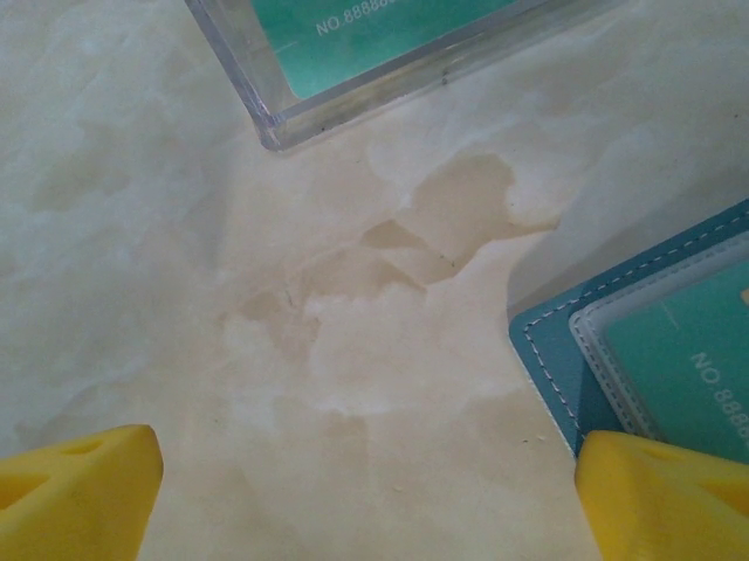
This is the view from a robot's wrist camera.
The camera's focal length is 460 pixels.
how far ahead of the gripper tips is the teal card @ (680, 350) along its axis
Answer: 0.6cm
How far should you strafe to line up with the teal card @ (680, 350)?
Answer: 6.1cm right
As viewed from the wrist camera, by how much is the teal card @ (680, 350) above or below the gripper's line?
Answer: 2.1cm up
